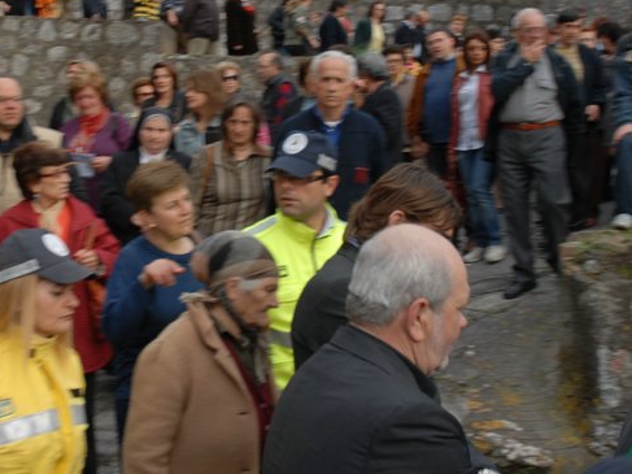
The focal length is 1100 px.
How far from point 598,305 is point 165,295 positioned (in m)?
2.27

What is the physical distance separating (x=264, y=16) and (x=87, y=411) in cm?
1412

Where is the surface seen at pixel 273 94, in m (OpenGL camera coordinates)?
(-0.38, 1.26, -9.67)

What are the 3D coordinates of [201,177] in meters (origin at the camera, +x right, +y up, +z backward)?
(-0.67, 0.35, -6.43)

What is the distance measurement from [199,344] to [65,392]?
0.47 meters

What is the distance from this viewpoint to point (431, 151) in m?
9.60

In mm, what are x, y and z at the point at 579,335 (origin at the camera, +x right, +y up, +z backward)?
(1344, -502, -5741)

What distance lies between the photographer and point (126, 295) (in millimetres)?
4575

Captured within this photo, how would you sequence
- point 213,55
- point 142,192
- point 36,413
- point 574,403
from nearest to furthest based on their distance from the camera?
point 36,413
point 142,192
point 574,403
point 213,55

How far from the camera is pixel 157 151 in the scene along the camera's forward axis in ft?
22.6

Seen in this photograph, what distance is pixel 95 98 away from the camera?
7.63 metres

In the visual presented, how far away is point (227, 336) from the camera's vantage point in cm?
379

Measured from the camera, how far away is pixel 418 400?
2.56m

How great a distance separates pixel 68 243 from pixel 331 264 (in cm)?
212

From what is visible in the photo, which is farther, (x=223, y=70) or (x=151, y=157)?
(x=223, y=70)

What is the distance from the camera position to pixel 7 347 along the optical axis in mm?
3541

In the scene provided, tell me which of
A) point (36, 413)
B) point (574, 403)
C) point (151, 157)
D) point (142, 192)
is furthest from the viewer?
point (151, 157)

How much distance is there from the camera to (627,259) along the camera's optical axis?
560 centimetres

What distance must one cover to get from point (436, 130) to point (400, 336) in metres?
6.78

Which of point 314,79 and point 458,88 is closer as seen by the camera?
point 314,79

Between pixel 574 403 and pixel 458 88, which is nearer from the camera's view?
pixel 574 403

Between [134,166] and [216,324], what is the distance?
10.6ft

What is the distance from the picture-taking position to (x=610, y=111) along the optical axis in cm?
876
